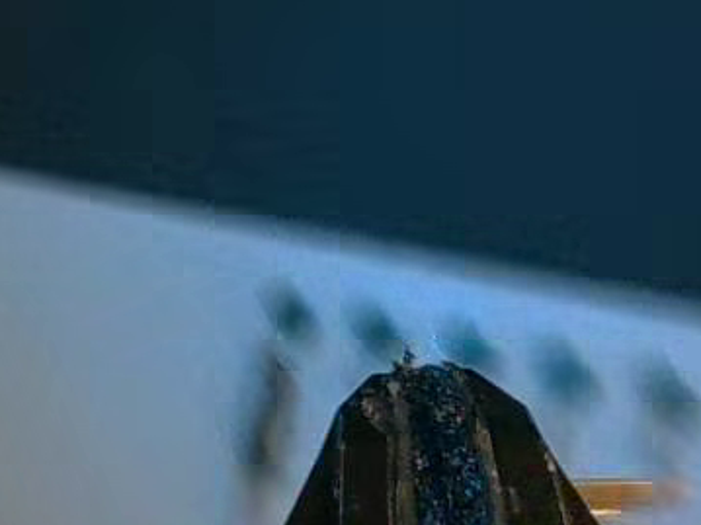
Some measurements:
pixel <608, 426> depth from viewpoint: 12.4 in
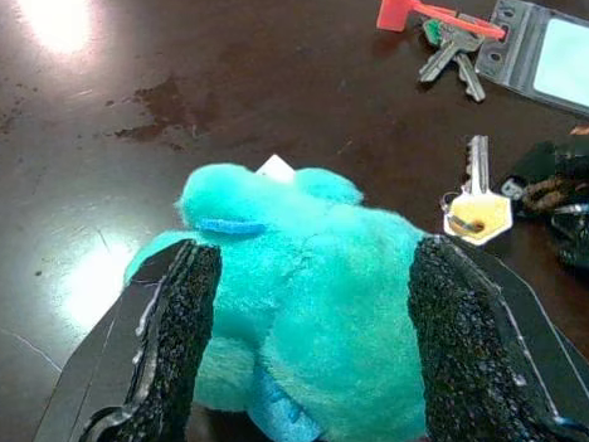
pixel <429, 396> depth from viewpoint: 3.7 in
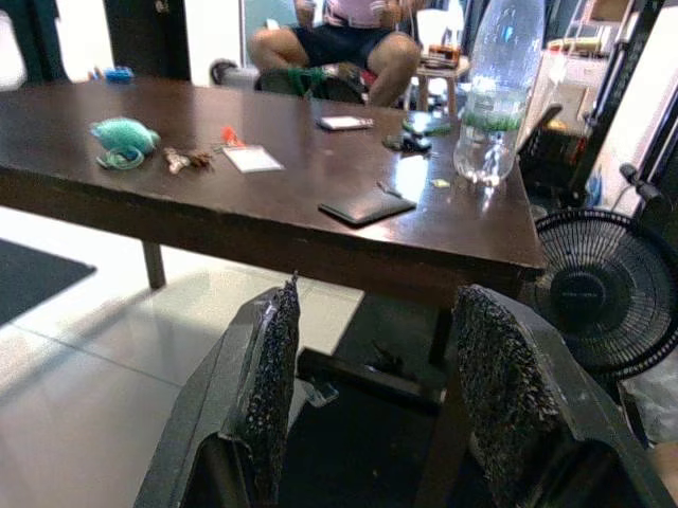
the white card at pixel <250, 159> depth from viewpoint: 24.0 in
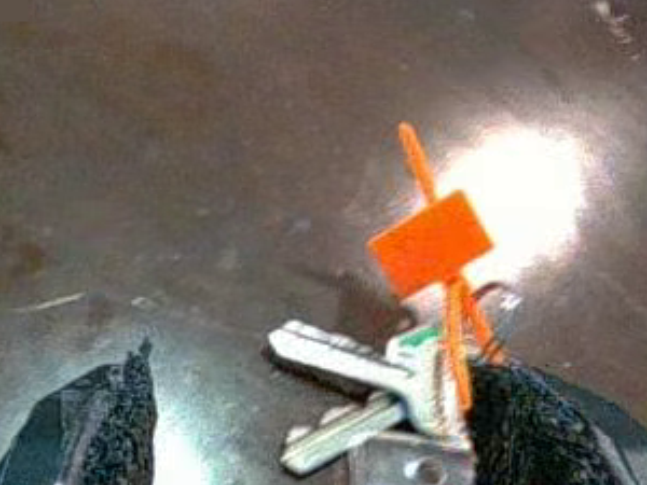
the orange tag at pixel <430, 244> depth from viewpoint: 6.9 in
